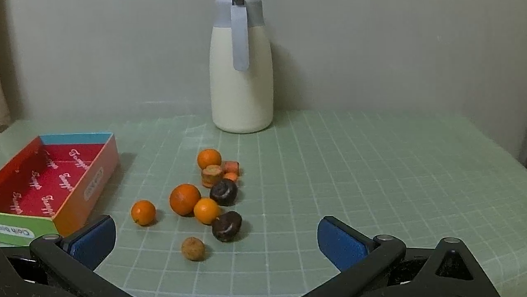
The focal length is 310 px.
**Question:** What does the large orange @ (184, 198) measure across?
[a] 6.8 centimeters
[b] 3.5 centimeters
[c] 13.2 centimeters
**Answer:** [b] 3.5 centimeters

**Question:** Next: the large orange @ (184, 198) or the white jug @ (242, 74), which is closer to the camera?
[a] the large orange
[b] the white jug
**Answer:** [a] the large orange

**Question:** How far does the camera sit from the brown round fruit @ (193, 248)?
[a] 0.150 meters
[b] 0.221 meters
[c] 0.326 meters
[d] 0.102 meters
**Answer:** [c] 0.326 meters

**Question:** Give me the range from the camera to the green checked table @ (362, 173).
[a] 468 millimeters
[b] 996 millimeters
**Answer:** [a] 468 millimeters

